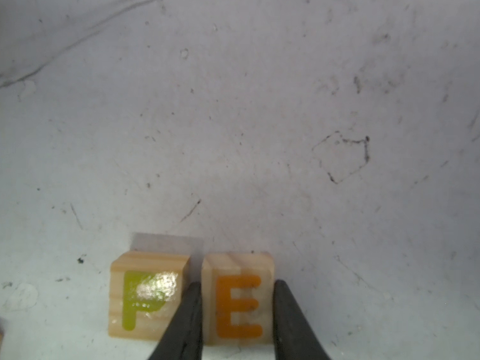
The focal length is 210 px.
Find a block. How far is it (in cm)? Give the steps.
Position in the image: (236, 275)
Edges: (202, 299), (272, 299)
Size in pixels = 272 - 202 = 70 px
True size ≈ 2.8 cm
Distance from the camera = focal length × true size / size in pixels = 210 × 2.8 / 70 = 8.4 cm
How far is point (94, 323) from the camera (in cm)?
10.2
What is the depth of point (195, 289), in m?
0.088
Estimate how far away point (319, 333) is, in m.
0.098
